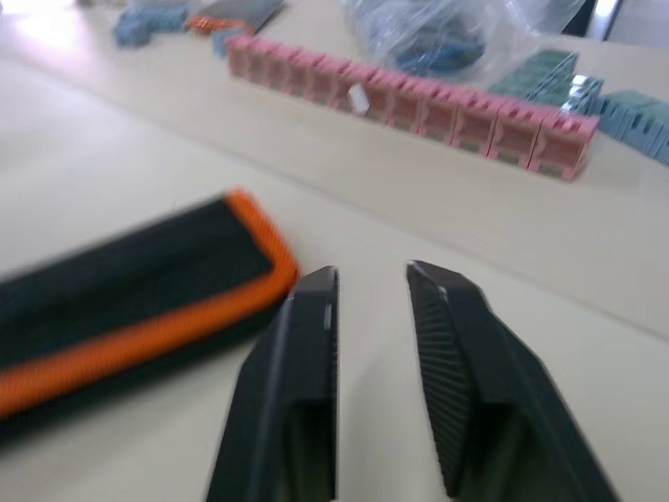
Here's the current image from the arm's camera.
Next: pixel x=40, y=436 or pixel x=616, y=96, which is closer to the camera? Reply in plain English.
Answer: Pixel x=40, y=436 is nearer.
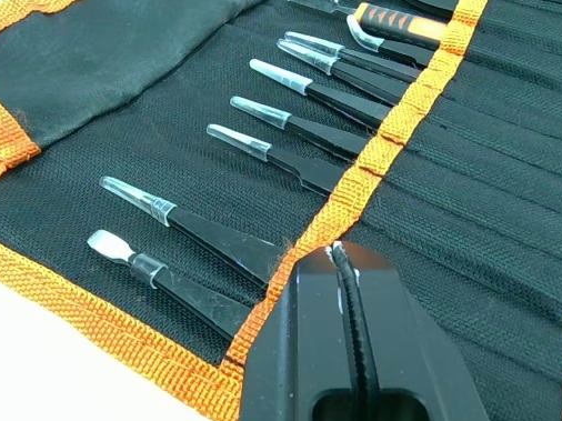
Next: pixel x=6, y=118 or pixel x=77, y=298, which is closer to the camera? Reply in plain English.
Answer: Pixel x=77, y=298 is nearer.
